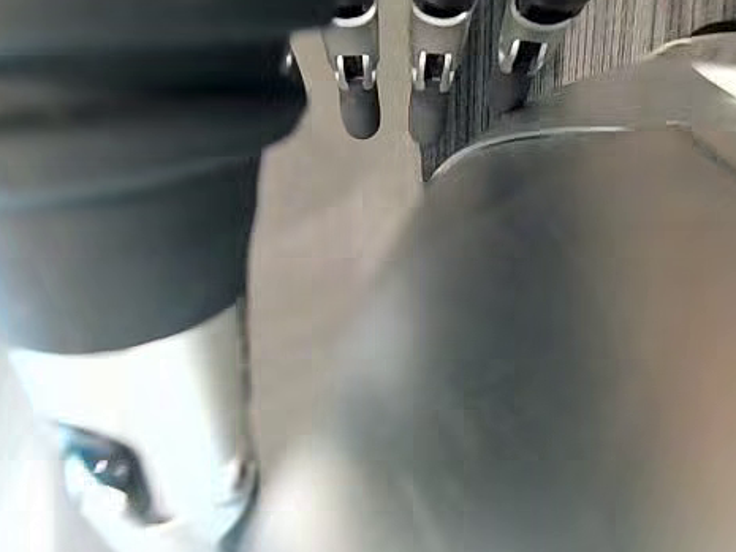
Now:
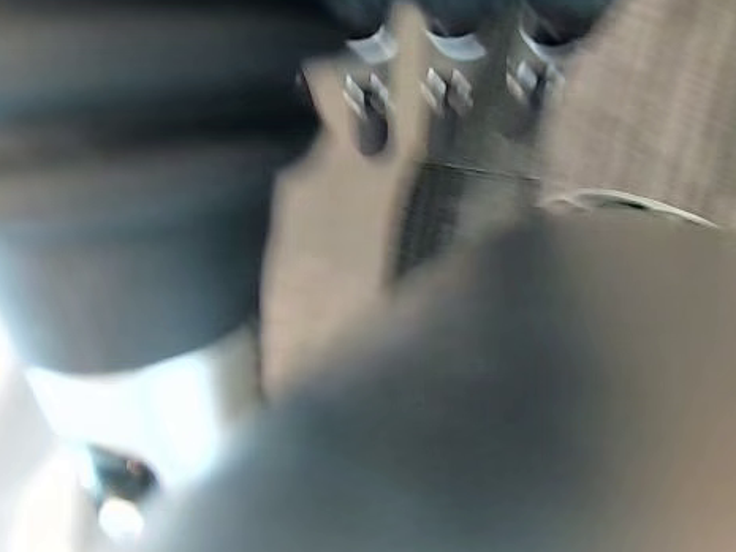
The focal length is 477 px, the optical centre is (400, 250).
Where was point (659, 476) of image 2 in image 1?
out of view
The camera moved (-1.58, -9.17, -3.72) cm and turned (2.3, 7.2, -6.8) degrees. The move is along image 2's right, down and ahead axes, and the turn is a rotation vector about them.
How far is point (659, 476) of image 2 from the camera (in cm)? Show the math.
Match in image 1: out of view, so can't triangulate
Depth by eye ≈ 8.2 cm
